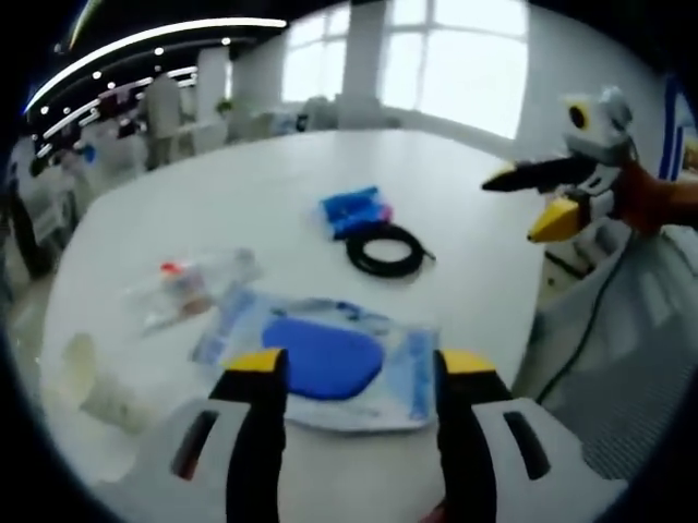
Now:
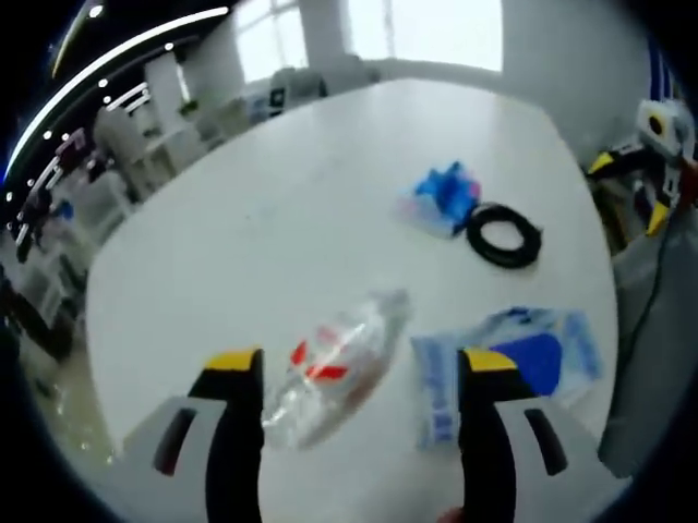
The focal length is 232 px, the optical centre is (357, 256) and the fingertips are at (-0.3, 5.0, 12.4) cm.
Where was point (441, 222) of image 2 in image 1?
[327, 228]
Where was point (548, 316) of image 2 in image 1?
[380, 323]
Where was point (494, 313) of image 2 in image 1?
[319, 297]
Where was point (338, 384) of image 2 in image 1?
[177, 290]
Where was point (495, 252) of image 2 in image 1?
[366, 260]
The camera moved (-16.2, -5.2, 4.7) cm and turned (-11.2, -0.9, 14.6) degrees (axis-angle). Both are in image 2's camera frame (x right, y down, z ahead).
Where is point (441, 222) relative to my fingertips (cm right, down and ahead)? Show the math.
Same point in image 1: (327, 228)
Lens distortion: small
With the camera's turn undone = (327, 228) rotated by (11.2, 0.9, -14.6) degrees = (317, 189)
Disparity in x = 317 − 441 = -124 px
Pixels from centre = 317 − 357 = -40 px
Depth = (focal length × move right − pixels from centre × move ahead) ÷ disparity = (232 × (-16.2) − (-40) × 4.7) ÷ (-124) = (-3758.4 − (-188)) ÷ (-124) = -3570.4 ÷ (-124) = 28.8 cm
Right of the camera ≈ 10.9 cm
Down from the camera ≈ -4.4 cm
From the fingertips = (right, down, depth) − fingertips = (10.9, -4.4, 28.8) − (-0.3, 5.0, 12.4) = (11.2, -9.4, 16.4) cm
Between the fingers? no
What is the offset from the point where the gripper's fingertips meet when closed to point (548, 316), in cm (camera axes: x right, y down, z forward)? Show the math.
Same point in image 1: (380, 323)
Lens distortion: too large to triangulate
Estimated depth ≈ 18.2 cm
Right of the camera ≈ 20.6 cm
Down from the camera ≈ 6.5 cm
From the fingertips = (right, down, depth) − fingertips = (20.6, 6.5, 18.2) − (-0.3, 5.0, 12.4) = (20.9, 1.5, 5.8) cm
Between the fingers? no
